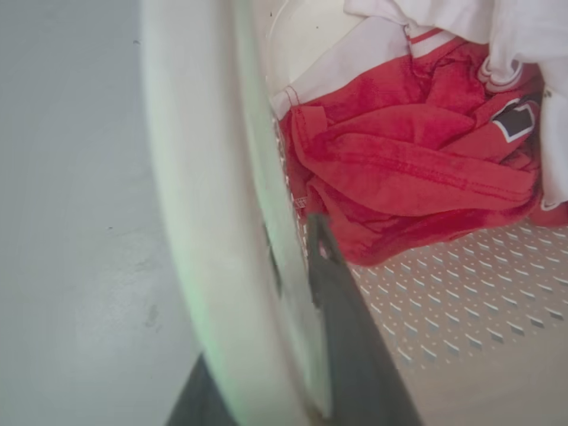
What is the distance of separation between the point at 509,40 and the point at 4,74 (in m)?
0.319

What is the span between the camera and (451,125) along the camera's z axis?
174mm

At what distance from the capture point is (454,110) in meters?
0.180

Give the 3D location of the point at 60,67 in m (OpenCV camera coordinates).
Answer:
(-0.151, -0.098, 0.196)

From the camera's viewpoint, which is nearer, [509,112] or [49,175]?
[509,112]

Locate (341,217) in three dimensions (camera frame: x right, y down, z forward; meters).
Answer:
(0.041, 0.003, 0.205)

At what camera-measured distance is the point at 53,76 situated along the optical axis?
0.197 meters

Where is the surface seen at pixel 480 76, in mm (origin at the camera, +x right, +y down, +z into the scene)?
(129, -90, 177)

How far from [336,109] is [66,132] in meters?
0.192

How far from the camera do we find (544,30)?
0.443 feet

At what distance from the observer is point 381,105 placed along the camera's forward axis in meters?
0.188

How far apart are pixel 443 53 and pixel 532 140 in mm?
81

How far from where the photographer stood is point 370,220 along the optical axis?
0.203 meters

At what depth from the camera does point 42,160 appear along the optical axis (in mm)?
214

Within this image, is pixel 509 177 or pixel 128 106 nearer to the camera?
pixel 509 177

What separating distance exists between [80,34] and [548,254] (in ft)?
1.146

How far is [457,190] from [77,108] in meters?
0.259

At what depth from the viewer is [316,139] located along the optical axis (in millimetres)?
193

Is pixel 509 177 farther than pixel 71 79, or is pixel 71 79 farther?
pixel 71 79

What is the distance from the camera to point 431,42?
180mm

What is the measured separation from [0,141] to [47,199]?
50 mm
